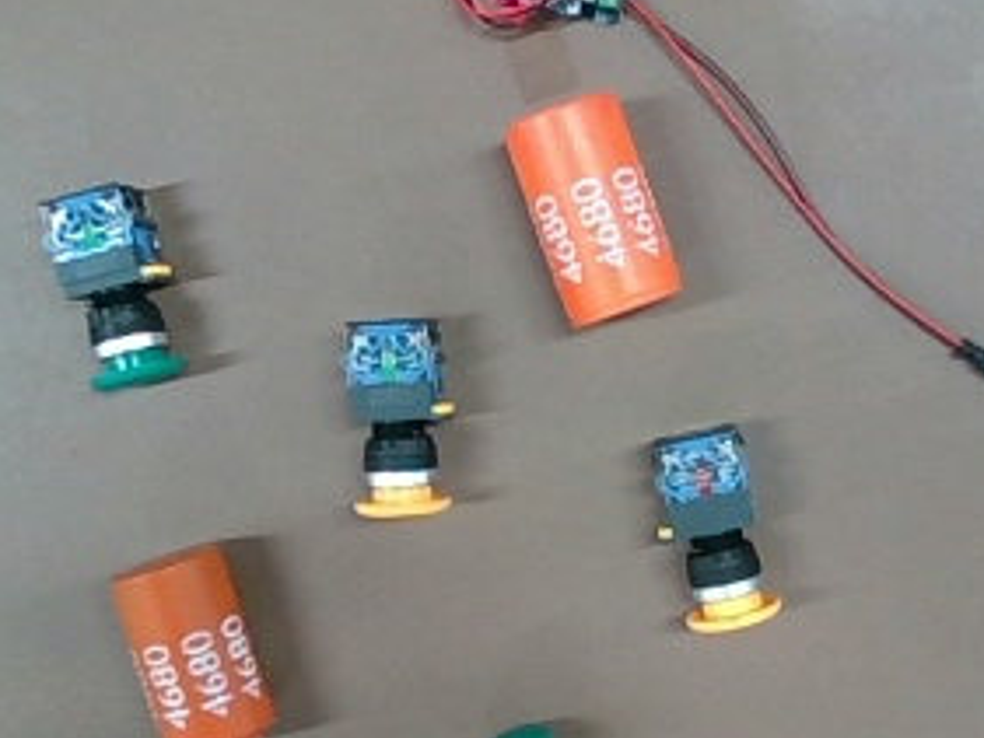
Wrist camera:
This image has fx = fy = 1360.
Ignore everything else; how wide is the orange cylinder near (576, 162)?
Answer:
The physical width of the orange cylinder near (576, 162) comes out to 44 mm.
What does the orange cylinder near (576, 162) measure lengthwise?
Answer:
The real-world length of the orange cylinder near (576, 162) comes to approximately 80 mm.
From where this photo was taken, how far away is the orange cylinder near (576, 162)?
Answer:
The distance between the camera and the orange cylinder near (576, 162) comes out to 502 mm.
